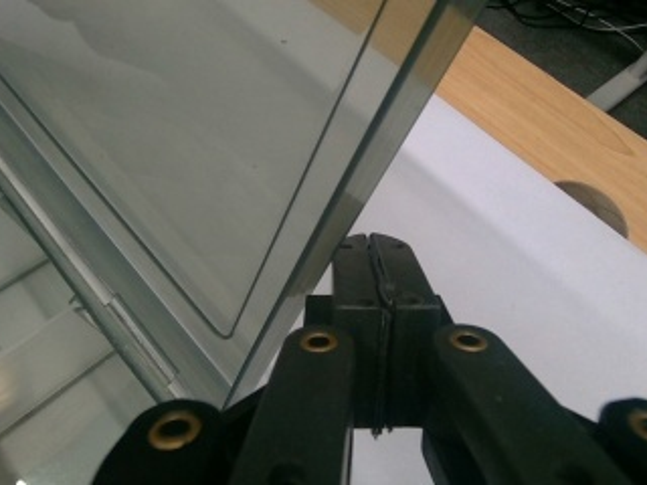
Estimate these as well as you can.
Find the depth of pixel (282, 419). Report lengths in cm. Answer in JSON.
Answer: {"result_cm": 5.5}
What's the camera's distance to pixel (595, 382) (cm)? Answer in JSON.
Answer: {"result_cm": 16.8}
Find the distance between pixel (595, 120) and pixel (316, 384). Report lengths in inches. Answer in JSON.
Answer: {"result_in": 11.1}
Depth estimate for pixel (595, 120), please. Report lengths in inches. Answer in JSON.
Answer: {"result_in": 10.5}
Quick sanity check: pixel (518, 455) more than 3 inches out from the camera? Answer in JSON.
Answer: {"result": false}
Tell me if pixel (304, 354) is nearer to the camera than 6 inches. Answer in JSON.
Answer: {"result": true}
